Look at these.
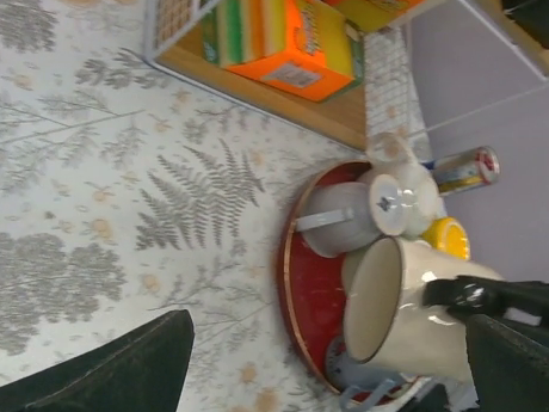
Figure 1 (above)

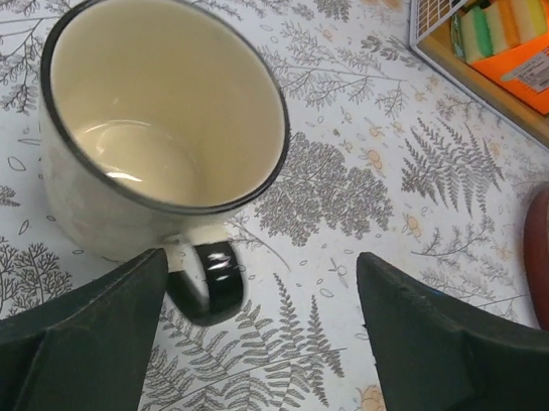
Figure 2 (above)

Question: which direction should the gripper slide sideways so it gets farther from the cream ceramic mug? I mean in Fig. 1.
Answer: left

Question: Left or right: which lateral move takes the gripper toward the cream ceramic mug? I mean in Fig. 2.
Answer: left

